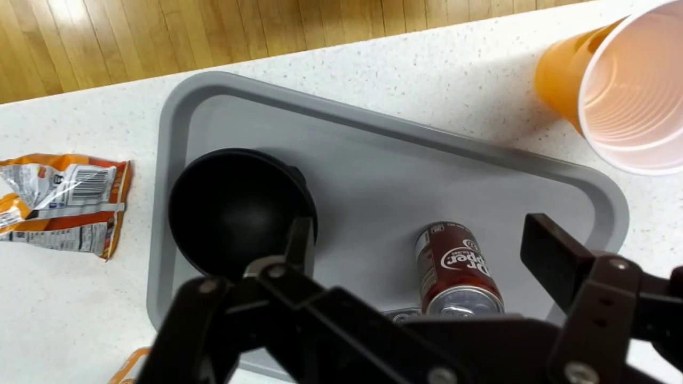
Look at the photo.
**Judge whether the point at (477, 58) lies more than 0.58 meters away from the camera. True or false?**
False

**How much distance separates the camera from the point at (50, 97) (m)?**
About 0.363 meters

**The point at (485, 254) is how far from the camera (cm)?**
About 36.7 centimeters

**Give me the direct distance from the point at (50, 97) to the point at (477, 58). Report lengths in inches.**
About 15.1 inches

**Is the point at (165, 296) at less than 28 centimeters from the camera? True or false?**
False

